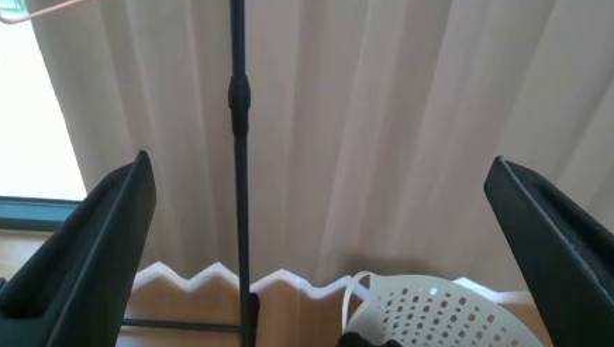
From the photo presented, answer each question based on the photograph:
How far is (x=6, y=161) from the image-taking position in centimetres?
145.5

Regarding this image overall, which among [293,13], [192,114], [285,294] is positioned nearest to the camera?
[293,13]

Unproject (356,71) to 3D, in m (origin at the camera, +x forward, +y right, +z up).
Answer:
(0.955, 0.103, 0.209)

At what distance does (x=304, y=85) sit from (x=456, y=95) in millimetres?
324

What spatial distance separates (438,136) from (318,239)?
44.1 cm

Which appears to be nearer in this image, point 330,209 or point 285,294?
point 330,209

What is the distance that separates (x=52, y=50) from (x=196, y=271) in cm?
75.4

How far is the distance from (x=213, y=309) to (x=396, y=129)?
0.77 meters

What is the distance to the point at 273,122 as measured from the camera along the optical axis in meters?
1.06

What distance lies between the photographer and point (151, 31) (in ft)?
2.96

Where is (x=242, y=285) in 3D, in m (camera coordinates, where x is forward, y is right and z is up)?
(1.002, -0.141, -0.248)

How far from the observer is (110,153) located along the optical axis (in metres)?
1.11

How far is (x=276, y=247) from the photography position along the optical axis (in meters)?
1.37

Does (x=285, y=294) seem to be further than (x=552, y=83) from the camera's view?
Yes

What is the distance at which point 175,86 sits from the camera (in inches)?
39.08

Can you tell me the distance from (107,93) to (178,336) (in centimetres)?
70.8

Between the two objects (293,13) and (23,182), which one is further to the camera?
(23,182)

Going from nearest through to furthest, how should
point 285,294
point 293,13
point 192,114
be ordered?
point 293,13, point 192,114, point 285,294

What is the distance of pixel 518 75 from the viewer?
3.162 ft

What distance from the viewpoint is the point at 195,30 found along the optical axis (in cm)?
92.4

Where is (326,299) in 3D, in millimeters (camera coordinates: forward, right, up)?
(1437, 62, -399)

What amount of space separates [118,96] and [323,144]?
47.8 centimetres

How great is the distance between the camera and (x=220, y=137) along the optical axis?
109.5 cm
